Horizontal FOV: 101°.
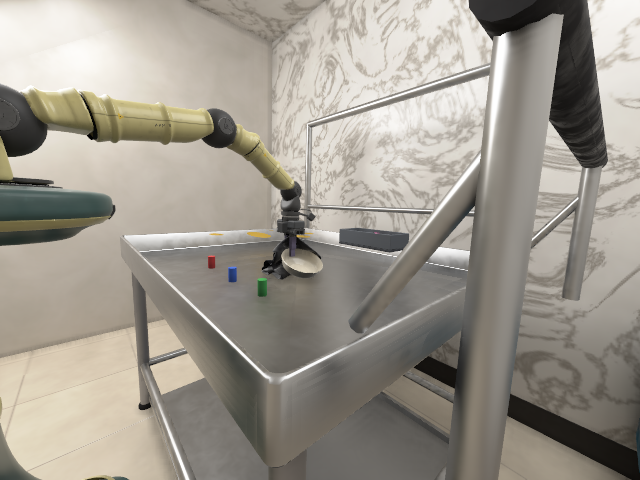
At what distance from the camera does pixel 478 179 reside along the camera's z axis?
224 millimetres

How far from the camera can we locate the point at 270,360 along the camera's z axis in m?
0.430

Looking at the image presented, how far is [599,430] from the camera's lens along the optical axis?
1.081m

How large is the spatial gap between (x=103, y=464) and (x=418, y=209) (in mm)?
1661

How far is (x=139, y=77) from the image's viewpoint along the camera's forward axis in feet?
6.386

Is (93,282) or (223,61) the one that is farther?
(223,61)

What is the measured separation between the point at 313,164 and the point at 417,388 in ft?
5.875

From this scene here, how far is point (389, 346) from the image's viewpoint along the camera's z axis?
1.249 feet

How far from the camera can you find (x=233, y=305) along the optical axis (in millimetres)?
651

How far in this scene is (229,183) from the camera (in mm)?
2491

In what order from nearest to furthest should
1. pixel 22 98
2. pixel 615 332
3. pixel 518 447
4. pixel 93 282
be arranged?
pixel 22 98 < pixel 615 332 < pixel 518 447 < pixel 93 282

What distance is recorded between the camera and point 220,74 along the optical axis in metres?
2.320

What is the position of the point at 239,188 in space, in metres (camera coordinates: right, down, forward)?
(-0.782, -0.500, 2.562)

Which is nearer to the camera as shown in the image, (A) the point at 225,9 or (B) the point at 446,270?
(B) the point at 446,270

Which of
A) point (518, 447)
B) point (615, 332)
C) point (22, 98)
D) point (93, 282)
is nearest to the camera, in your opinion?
point (22, 98)

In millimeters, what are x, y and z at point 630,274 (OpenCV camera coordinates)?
(1165, 129, 990)

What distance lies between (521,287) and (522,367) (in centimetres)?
143.7

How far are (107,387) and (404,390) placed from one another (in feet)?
5.330

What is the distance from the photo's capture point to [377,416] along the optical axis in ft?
4.105

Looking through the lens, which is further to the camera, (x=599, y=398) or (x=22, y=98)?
(x=599, y=398)

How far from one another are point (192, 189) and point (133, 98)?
0.743 metres

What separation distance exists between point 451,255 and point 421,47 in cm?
123.5

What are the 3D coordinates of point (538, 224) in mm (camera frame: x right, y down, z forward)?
(977, -69, 1180)
